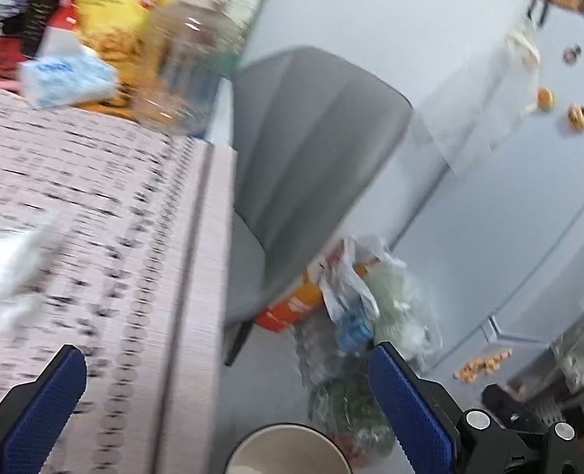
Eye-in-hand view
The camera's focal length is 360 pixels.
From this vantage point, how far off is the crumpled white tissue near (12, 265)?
16.3 cm
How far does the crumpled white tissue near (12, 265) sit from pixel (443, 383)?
106.5 cm
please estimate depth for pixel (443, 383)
92.2 cm
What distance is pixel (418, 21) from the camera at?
80.6 cm
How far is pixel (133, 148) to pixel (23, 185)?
15.6 cm
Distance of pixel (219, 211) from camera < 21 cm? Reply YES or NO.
NO
